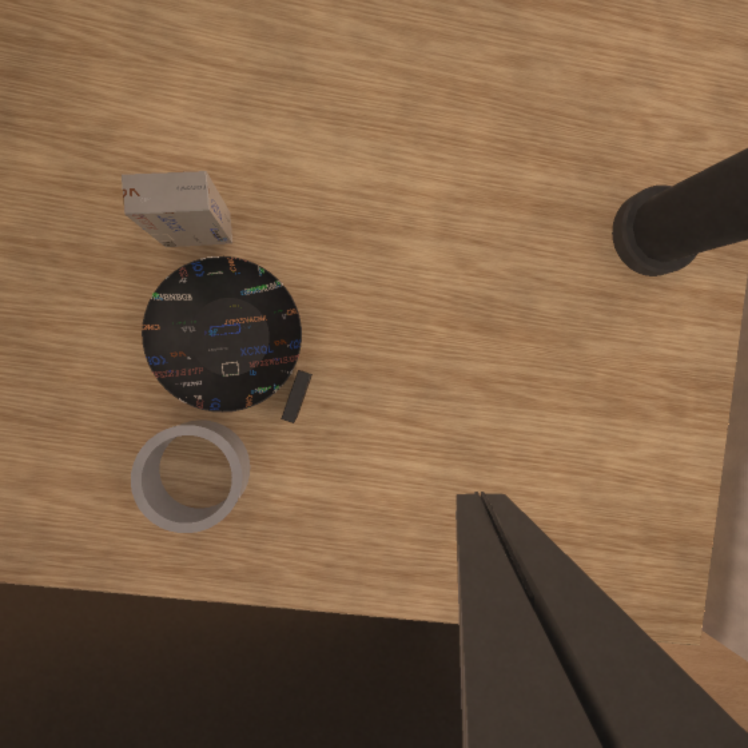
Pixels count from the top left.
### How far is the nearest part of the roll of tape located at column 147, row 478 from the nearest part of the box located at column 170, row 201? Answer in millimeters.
166

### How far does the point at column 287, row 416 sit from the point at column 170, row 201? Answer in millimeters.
190

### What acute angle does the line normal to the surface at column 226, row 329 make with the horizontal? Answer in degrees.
90

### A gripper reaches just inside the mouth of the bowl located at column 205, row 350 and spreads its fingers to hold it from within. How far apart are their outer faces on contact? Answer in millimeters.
137

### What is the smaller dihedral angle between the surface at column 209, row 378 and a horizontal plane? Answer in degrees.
38

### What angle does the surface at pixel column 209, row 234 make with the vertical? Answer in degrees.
0

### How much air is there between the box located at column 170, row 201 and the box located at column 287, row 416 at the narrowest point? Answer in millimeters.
138

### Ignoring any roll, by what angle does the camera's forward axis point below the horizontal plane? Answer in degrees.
84

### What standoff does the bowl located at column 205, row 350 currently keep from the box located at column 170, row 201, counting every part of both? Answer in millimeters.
20

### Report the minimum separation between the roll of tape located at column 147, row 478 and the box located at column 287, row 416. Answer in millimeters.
50

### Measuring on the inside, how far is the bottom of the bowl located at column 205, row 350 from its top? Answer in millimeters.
32

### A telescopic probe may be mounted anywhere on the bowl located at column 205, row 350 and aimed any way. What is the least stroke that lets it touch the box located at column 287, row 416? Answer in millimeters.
5

